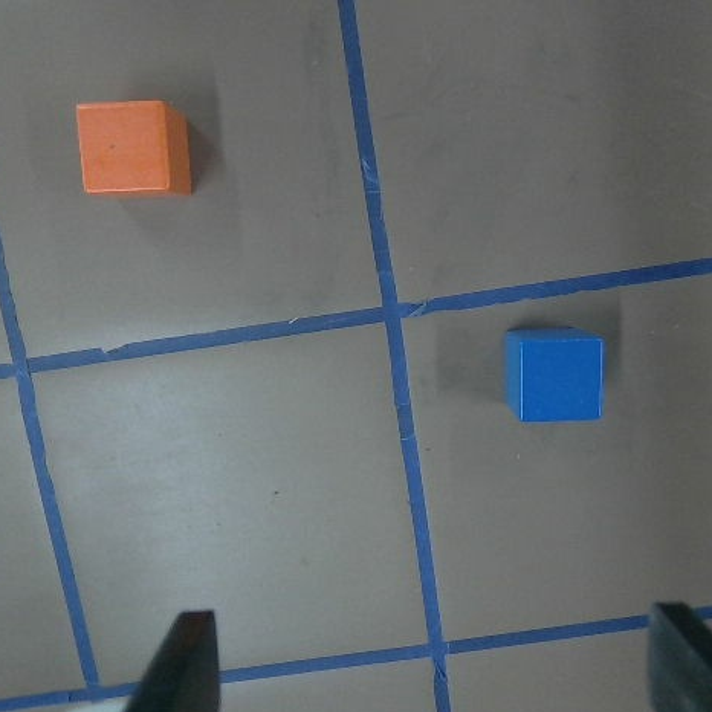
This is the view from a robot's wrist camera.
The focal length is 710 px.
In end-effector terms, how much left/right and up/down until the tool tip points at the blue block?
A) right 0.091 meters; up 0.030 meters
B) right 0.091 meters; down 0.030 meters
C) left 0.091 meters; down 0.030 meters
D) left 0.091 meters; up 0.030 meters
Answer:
A)
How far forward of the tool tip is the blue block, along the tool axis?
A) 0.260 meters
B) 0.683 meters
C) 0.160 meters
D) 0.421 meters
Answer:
A)
